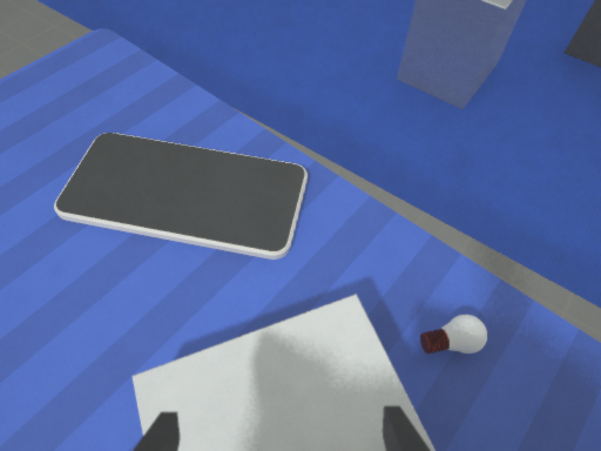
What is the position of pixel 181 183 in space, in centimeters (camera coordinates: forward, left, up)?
(30.5, 8.2, 2.9)

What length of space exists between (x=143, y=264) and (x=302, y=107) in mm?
1424

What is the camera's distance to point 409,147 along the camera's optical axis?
152.7cm

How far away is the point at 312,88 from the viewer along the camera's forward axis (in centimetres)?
168.2

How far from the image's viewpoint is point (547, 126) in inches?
63.01

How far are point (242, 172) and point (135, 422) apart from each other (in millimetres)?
167

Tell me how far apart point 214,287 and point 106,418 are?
0.291 ft

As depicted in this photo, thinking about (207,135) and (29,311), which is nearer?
(29,311)

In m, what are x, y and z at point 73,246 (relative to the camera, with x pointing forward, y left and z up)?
(0.286, 0.146, -0.013)

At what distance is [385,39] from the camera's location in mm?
1864

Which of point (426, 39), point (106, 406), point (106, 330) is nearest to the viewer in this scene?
point (106, 406)

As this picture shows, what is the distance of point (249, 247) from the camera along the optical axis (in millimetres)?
279

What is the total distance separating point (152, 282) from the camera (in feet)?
0.895

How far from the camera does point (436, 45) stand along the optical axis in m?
1.522

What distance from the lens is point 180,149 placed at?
322mm

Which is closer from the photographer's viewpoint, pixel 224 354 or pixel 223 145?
pixel 224 354

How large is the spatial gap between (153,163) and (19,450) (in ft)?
0.605
